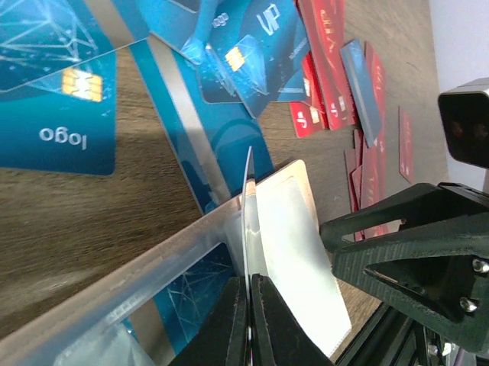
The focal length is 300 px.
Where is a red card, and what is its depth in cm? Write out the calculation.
Pixel: (406, 169)
Endpoints: (404, 110), (407, 179)
Apparent size = √((407 - 404)² + (179 - 110)²) = 69 px
True size ≈ 8.7 cm
Distance = focal length × true size / apparent size = 300 × 8.7 / 69 = 37.8 cm
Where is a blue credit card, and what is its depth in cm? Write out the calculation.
Pixel: (352, 53)
Endpoints: (348, 43), (376, 137)
Apparent size = √((376 - 348)² + (137 - 43)²) = 98 px
True size ≈ 8.5 cm
Distance = focal length × true size / apparent size = 300 × 8.5 / 98 = 26.0 cm
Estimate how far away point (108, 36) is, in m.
0.093
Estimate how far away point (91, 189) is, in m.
0.089
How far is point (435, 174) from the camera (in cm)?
48.4
